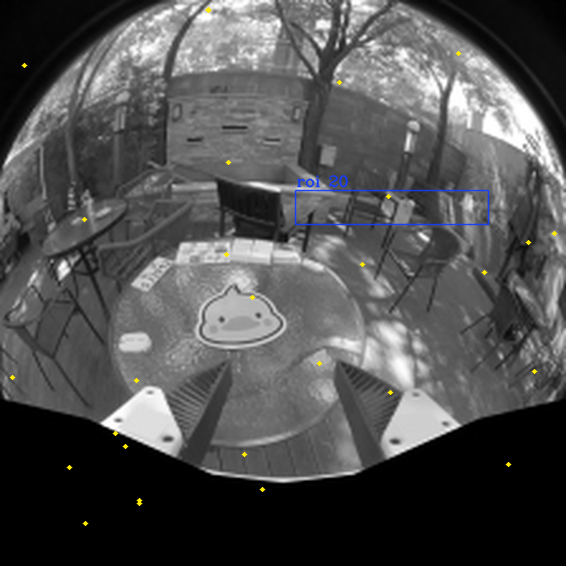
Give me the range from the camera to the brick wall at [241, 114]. 3.08 m, roughly.
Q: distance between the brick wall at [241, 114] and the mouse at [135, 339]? It's about 4.14 m.
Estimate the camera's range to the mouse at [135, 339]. Its depth is about 0.46 m.
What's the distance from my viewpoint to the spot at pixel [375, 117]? That's 3.52 m.
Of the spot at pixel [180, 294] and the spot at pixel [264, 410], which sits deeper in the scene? The spot at pixel [180, 294] is the farther one.
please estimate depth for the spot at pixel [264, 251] Estimated at 0.83 m.
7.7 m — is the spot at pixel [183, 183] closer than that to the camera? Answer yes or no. Yes.
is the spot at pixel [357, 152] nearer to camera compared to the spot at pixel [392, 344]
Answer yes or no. No.
